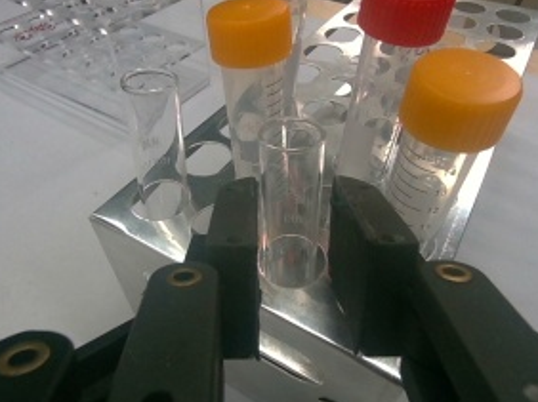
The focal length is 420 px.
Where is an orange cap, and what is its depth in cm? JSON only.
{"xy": [248, 20], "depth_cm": 9.5}
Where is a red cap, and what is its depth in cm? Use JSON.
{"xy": [403, 14], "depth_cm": 9.2}
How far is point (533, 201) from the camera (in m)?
0.24
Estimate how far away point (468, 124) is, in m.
0.08
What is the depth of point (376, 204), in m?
0.09
